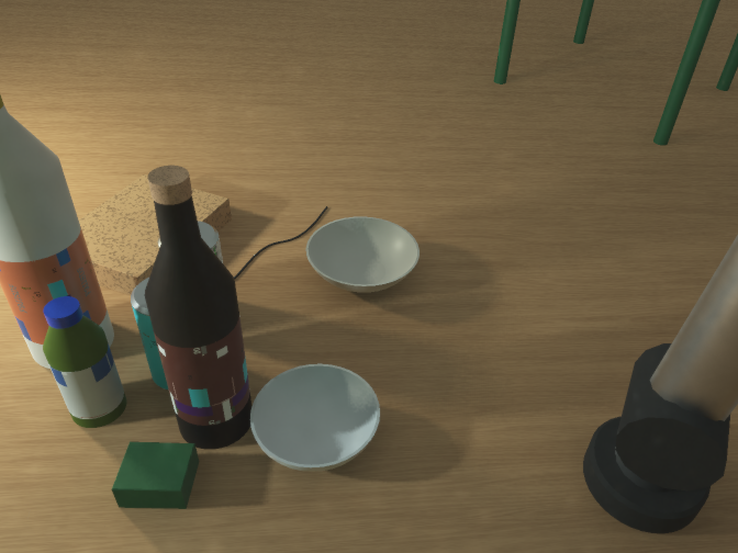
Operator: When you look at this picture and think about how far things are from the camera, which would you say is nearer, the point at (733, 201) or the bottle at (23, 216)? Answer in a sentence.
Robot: Of the bottle at (23, 216) and the point at (733, 201), the one nearer the lens is the bottle at (23, 216).
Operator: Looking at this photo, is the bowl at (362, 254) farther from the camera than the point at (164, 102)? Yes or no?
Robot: no
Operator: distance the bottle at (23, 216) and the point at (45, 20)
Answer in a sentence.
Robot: Between the bottle at (23, 216) and the point at (45, 20), the distance is 117.6 centimetres.
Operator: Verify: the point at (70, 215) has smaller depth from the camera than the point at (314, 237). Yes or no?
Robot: yes
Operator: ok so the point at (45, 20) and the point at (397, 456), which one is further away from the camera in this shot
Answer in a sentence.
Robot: For the point at (45, 20) versus the point at (397, 456), the deeper object is the point at (45, 20).
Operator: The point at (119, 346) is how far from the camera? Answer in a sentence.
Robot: From the lens, the point at (119, 346) is about 77.4 centimetres away.
